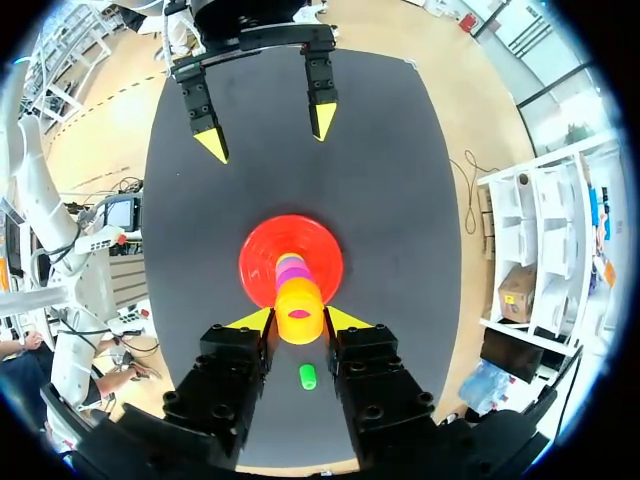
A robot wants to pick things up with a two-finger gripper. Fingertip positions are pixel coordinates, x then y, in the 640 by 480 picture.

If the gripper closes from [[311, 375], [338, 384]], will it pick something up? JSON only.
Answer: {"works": false, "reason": "finger_hits_object"}

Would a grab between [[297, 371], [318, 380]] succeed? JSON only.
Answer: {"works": true}

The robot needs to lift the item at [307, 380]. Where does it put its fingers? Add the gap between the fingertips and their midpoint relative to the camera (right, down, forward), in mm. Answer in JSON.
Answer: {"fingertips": [[295, 377], [320, 373]], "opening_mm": 47, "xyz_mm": [1, 263, 327]}

